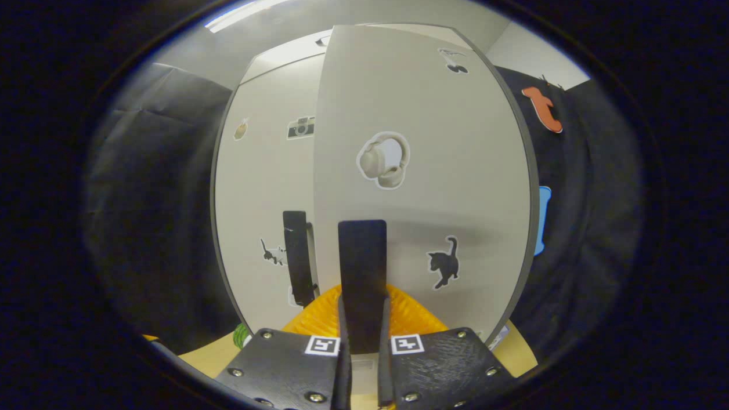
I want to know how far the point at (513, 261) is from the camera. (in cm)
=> That's 15.0 cm.
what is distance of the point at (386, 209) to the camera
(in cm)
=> Looks like 15.8 cm.
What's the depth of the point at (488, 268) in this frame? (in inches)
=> Estimated at 6.0 in.
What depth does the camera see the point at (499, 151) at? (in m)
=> 0.150 m, roughly.
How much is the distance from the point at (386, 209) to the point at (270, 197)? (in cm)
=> Best guess: 14.7 cm.
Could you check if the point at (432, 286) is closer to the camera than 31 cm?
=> yep
